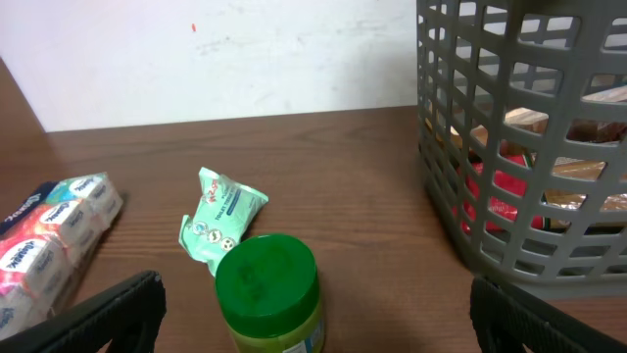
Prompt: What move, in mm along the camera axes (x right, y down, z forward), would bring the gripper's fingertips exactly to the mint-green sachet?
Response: (-87, -7, 241)

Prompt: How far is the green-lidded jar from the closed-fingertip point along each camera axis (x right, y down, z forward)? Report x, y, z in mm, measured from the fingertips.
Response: (-30, 29, 108)

